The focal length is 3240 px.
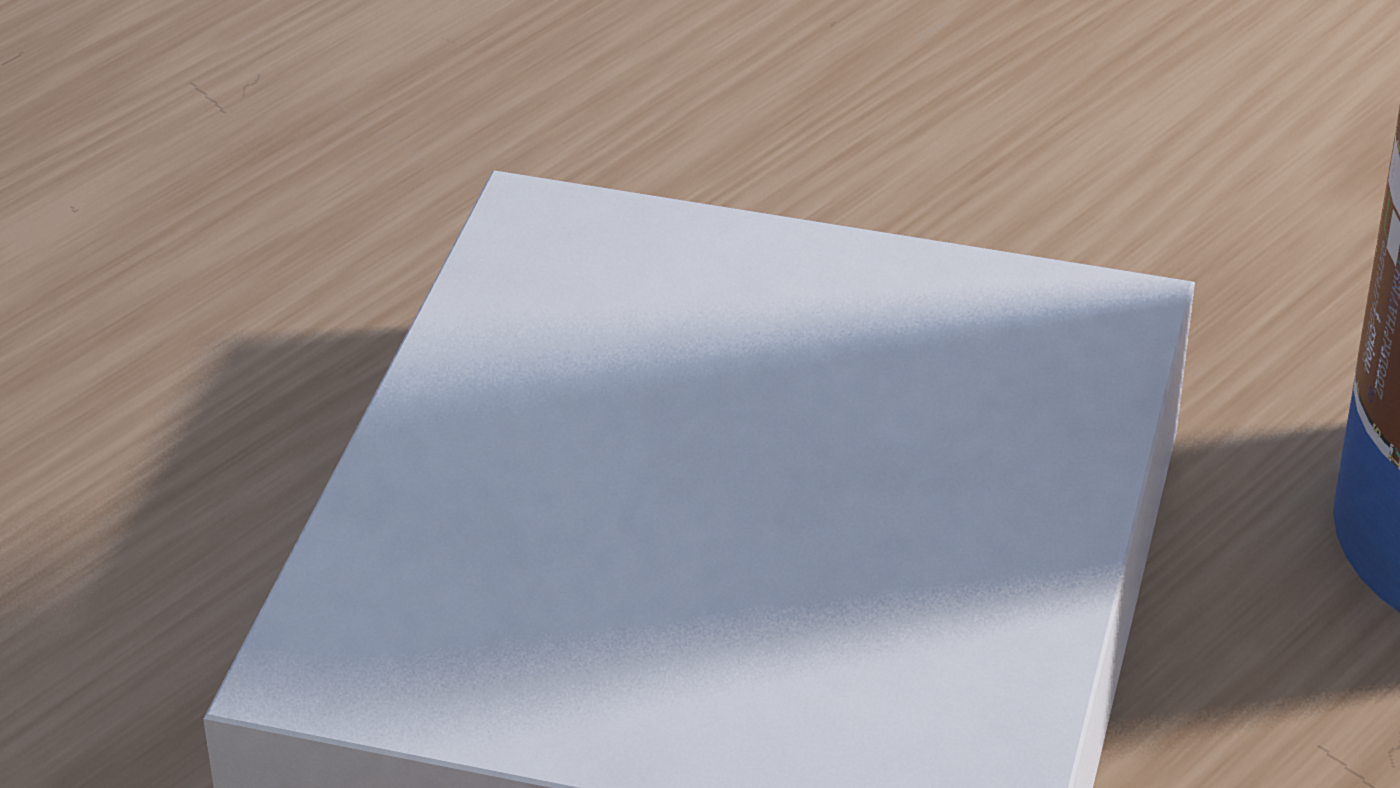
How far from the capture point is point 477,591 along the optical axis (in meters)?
0.698

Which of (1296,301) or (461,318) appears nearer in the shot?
(461,318)

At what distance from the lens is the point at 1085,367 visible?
75.4cm

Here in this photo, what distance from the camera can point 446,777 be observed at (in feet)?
2.174

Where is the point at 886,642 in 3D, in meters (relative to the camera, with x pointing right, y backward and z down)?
(0.040, -0.686, 0.053)

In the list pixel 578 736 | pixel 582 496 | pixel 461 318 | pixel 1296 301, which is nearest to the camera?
pixel 578 736

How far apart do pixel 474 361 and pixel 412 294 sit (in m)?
0.103

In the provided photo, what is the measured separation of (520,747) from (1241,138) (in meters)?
0.340

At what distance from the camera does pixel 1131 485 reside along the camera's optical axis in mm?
723

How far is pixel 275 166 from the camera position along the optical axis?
89.9cm

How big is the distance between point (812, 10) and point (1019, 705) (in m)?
0.337

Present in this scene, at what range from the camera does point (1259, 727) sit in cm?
73.5

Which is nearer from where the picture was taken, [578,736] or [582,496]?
[578,736]

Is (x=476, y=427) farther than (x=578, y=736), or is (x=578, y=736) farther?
(x=476, y=427)

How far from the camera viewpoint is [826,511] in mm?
717

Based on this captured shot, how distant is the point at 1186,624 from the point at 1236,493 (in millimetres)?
49

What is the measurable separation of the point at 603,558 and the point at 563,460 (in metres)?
0.034

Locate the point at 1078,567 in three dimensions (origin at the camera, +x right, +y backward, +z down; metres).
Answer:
(0.082, -0.703, 0.038)

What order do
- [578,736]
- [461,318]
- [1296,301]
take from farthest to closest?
[1296,301] > [461,318] > [578,736]

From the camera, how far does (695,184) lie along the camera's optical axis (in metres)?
0.892

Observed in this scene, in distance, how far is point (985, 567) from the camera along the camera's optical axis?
703mm

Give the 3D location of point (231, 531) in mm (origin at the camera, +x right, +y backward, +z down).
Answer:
(-114, -786, 33)

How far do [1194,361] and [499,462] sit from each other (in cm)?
20.3
